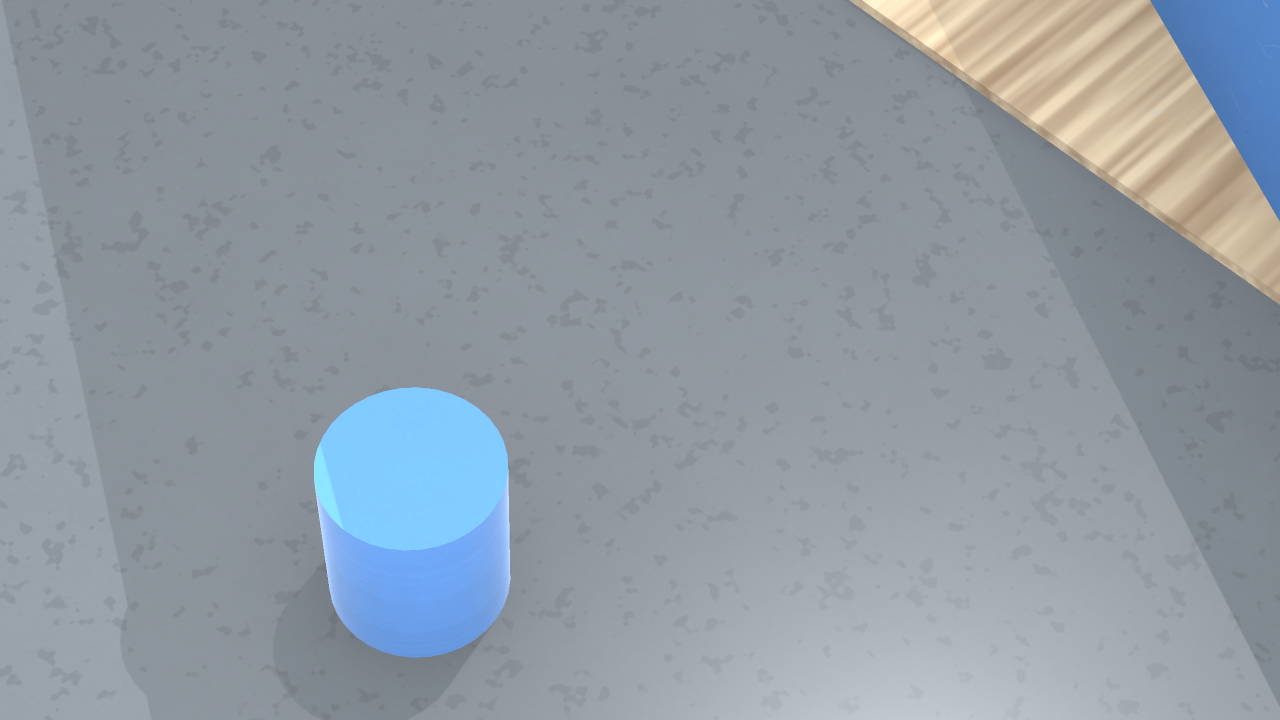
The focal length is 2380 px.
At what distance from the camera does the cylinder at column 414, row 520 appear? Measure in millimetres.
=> 292
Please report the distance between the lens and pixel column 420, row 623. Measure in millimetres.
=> 304
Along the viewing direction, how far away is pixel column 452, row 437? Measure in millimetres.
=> 299
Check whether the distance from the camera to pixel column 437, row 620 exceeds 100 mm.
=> Yes
